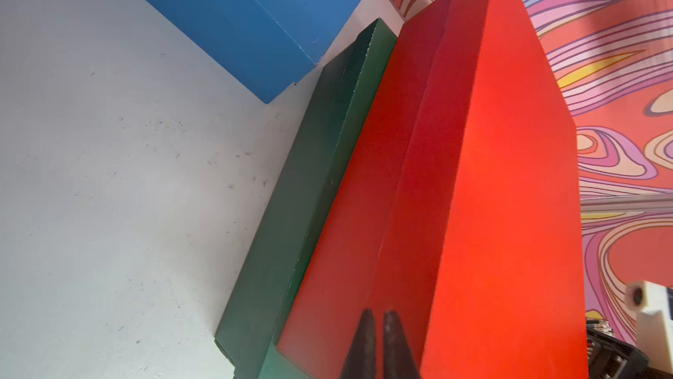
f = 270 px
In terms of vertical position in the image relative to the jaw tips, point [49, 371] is further down.
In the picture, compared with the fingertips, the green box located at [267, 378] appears lower.
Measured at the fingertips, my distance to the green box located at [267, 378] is 0.127 m.
